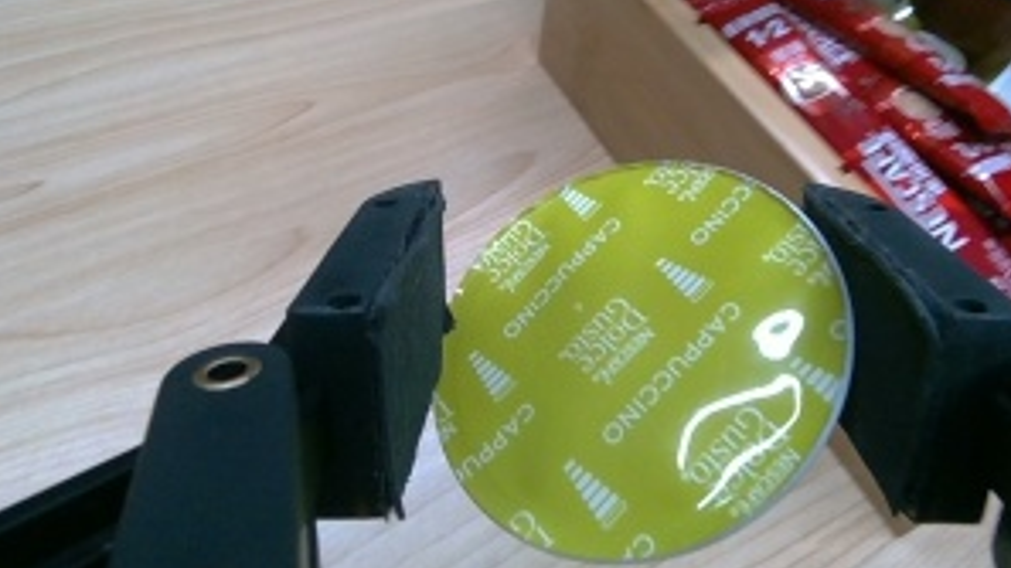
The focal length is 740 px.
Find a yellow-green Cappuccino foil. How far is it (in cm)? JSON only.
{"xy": [651, 341], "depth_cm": 8.0}
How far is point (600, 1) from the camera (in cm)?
26.8
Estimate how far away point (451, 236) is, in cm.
26.4
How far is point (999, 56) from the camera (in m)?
0.282
